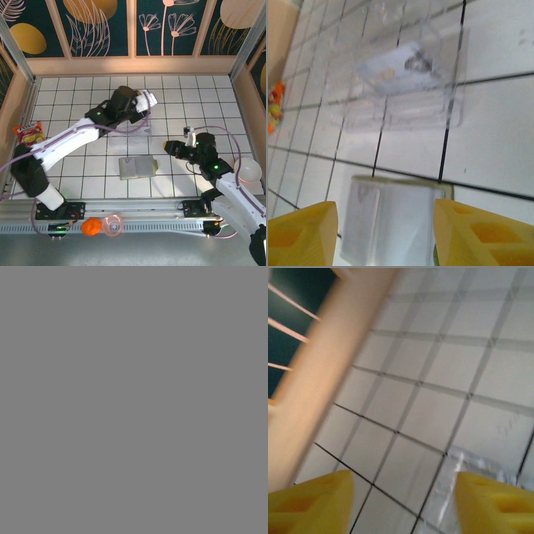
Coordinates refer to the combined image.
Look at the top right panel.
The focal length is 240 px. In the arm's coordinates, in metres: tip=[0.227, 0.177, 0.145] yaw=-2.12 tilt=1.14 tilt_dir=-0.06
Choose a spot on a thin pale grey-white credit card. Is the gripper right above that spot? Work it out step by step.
Thin pale grey-white credit card: pixel (394, 73)
Where the gripper would land: (512, 224)
Gap right in the picture ≈ -0.056 m
Gap up in the picture ≈ 0.144 m
Picture right, in the arm's axes = (cos(yaw), sin(yaw)) = (cos(-2.12), sin(-2.12)) = (-0.522, -0.853)
Picture up, in the arm's axes = (-sin(yaw), cos(yaw)) = (0.853, -0.522)
Move = gap right · picture right + gap up · picture up = -0.056 · (-0.522, -0.853) + 0.144 · (0.853, -0.522) = (0.152, -0.027) m
Goal = tip + move = (0.227, 0.177) + (0.152, -0.027) = (0.379, 0.150) m
Length of the move = √(0.152² + (-0.027)²) = 0.154 m
Lined up (within 0.02 m)? 0.154 ≥ 0.02, so no
